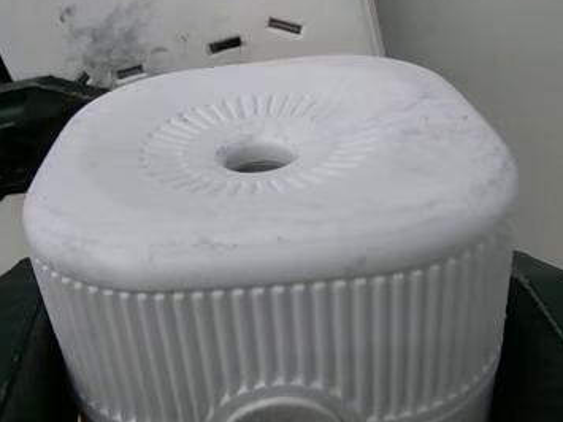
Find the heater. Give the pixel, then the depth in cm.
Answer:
(270,287), 5.9 cm

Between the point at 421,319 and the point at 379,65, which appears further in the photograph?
the point at 379,65

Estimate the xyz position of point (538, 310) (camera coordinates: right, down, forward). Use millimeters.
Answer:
(29, 11, 75)

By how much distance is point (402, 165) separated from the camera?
0.069 metres

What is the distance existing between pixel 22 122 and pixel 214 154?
93mm

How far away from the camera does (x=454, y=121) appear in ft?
0.254

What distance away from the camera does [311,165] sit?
0.072 metres

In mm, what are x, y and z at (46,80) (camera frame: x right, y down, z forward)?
(-61, -34, 154)

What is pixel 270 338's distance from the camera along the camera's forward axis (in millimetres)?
61

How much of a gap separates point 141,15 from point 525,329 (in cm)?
12.9

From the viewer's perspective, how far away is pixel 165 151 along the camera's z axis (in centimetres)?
7.9

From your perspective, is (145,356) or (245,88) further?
(245,88)

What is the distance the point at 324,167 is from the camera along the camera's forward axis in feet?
0.232

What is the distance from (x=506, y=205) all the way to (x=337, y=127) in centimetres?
2.5

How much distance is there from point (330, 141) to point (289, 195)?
1.5 cm

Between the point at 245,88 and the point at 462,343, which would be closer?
the point at 462,343

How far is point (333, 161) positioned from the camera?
0.237 ft

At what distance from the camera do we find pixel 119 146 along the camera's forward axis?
0.265 feet
